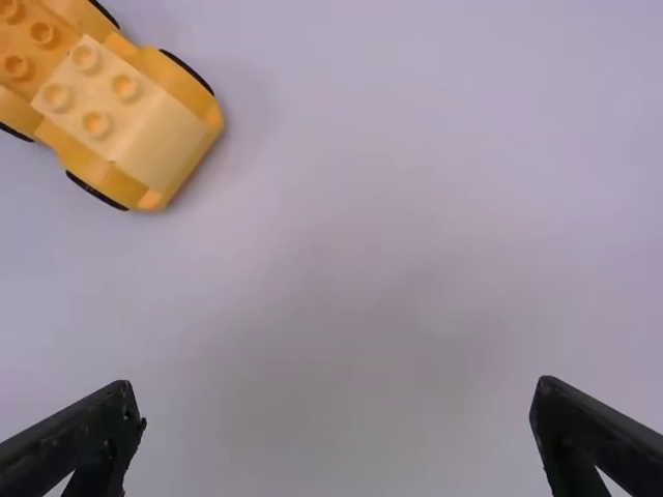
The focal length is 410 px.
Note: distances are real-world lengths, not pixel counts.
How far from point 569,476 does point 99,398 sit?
3.79 inches

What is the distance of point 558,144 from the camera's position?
188 millimetres

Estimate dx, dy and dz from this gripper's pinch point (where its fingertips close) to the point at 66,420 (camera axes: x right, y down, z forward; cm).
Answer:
(-4.9, -0.5, -2.3)

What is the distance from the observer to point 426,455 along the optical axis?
0.593 feet

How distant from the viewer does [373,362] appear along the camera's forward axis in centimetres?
18.0

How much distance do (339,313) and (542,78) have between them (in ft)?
0.472

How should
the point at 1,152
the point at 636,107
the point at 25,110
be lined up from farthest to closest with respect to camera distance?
1. the point at 636,107
2. the point at 1,152
3. the point at 25,110

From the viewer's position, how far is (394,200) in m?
0.182

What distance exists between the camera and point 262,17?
0.586 feet

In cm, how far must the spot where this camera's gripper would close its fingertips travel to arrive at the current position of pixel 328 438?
9.5

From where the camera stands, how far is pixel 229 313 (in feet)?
0.576

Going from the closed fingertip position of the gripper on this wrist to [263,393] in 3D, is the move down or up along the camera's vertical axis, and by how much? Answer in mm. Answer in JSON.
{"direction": "down", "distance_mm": 26}

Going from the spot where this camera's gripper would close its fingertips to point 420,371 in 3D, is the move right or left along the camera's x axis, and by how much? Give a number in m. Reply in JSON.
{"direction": "right", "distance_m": 0.038}

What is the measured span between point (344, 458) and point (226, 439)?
5.2cm

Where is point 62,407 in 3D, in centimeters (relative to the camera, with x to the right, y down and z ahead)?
(-11.4, 6.5, 17.0)

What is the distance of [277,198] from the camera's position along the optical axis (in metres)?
0.178

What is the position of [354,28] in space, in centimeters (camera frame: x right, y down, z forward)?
(1.0, -10.1, 18.2)

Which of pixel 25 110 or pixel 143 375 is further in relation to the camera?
pixel 143 375

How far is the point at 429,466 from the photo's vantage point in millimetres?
181

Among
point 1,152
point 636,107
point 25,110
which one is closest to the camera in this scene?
point 25,110

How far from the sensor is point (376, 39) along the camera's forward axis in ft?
0.598

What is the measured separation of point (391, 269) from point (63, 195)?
144 mm

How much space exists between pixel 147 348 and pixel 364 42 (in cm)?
16.5

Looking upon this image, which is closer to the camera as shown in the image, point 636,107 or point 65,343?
point 65,343

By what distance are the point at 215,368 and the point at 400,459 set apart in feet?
0.299

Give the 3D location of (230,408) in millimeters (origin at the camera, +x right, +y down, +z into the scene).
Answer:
(-44, 67, 175)
